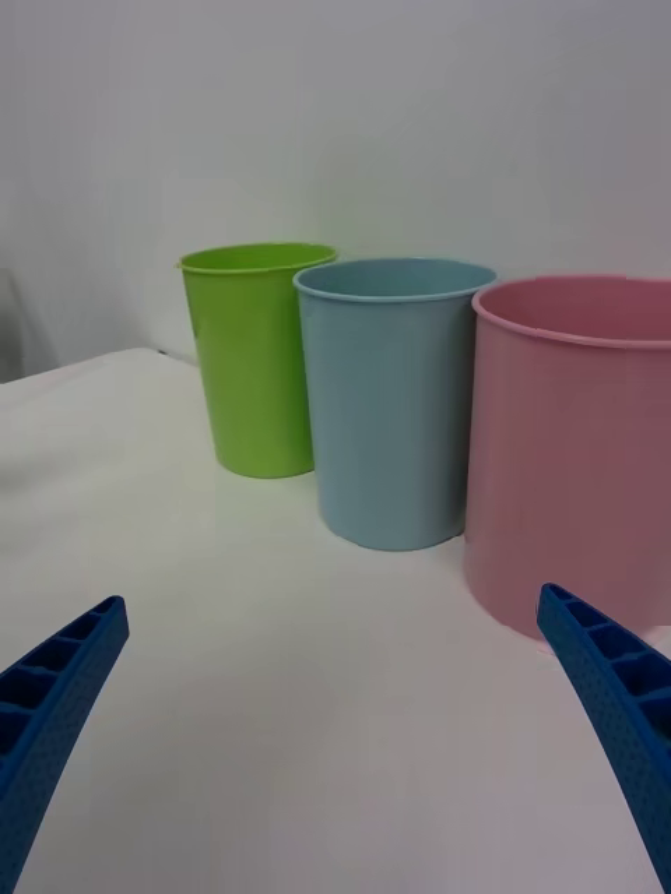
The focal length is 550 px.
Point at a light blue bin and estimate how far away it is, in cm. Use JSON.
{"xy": [390, 370], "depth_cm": 39.7}
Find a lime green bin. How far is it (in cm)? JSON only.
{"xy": [245, 324], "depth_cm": 51.3}
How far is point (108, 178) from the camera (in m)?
0.884
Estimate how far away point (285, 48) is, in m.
0.548
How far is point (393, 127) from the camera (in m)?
0.501
